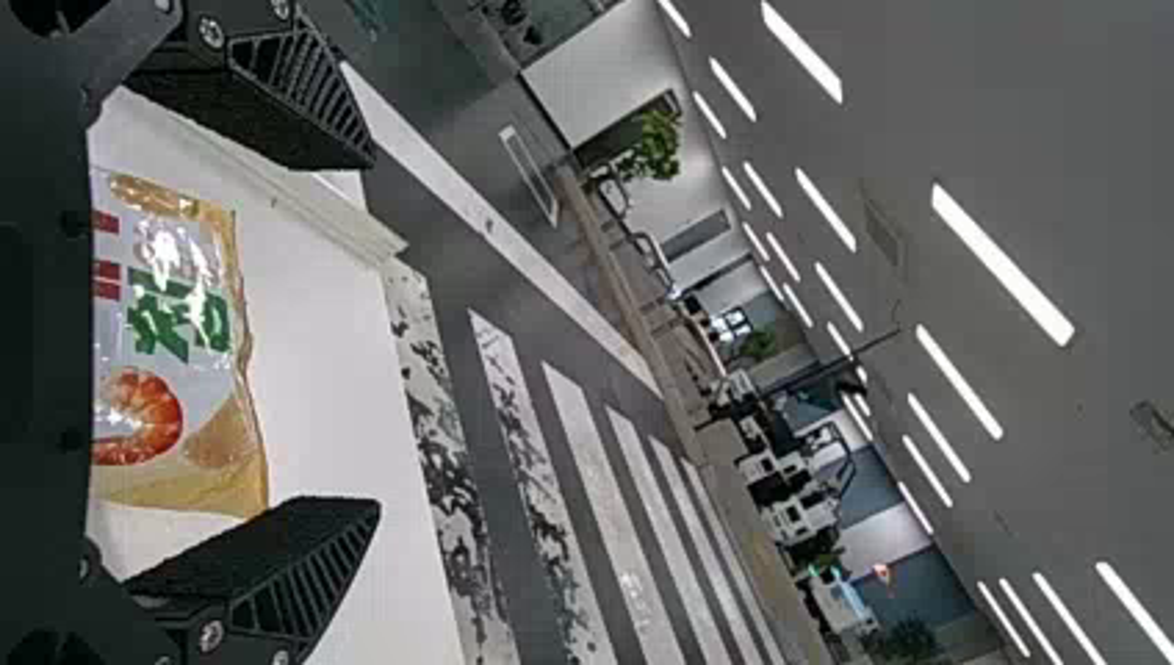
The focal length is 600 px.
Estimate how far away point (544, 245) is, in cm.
525.0
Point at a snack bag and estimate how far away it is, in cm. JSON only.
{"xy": [178, 433], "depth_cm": 26.6}
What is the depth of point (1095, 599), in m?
5.424
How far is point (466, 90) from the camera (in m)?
5.857
